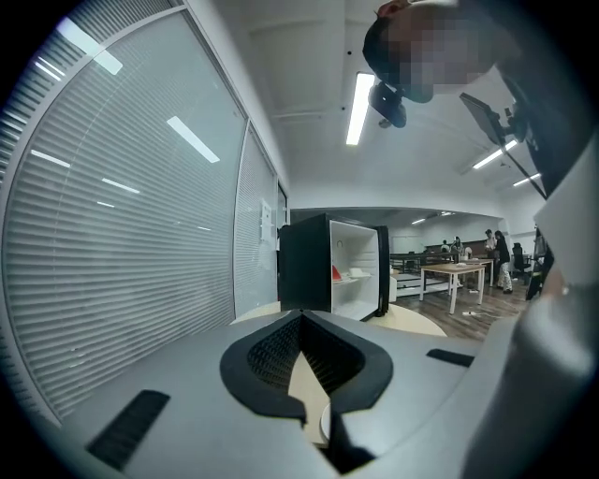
### From where the camera sits, does the spot at pixel (256, 232) lie nearer than the spot at pixel (311, 247)?
No.

### From where this photo was taken, how far away is the spot at pixel (197, 181)?
About 62.4 cm.

### In terms of depth, which comes first from the camera: the spot at pixel (394, 221) or the spot at pixel (185, 224)?
The spot at pixel (185, 224).

### Distance of the spot at pixel (239, 243) from the lens?
About 106.2 cm.

